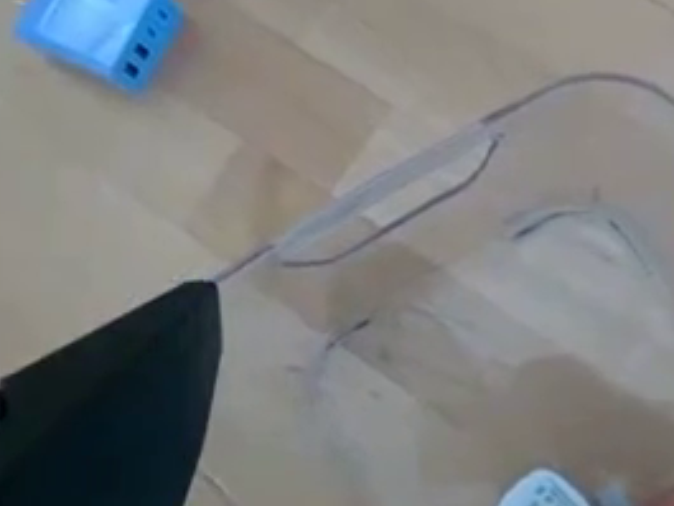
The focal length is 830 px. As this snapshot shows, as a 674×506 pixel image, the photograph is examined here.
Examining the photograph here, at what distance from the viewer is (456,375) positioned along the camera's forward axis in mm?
325

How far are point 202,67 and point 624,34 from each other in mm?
185

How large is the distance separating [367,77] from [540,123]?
0.253ft

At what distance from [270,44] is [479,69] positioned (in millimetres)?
94

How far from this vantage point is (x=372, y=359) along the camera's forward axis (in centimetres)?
33.4

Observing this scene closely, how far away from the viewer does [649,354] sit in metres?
0.309

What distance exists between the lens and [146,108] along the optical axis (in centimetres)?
37.6

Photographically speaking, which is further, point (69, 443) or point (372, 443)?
point (372, 443)

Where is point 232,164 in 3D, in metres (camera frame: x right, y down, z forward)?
(-0.045, -0.039, 0.362)

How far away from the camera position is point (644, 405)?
0.306 meters

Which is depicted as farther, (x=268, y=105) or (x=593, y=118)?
(x=268, y=105)

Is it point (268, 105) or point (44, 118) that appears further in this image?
point (44, 118)

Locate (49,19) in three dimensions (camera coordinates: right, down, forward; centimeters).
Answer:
(-12.5, -10.3, 36.4)

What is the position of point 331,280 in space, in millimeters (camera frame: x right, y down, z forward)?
(-1, 11, 343)

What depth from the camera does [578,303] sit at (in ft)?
1.042

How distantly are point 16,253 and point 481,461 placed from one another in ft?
0.725

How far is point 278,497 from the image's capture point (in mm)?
335

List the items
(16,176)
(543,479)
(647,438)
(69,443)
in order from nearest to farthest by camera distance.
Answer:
(69,443), (543,479), (647,438), (16,176)

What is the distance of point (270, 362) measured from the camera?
1.128ft

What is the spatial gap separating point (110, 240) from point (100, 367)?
0.299 meters

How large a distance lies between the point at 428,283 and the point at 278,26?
134mm

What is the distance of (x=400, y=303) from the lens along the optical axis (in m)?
0.335

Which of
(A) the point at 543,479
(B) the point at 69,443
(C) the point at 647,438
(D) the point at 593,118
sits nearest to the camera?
(B) the point at 69,443
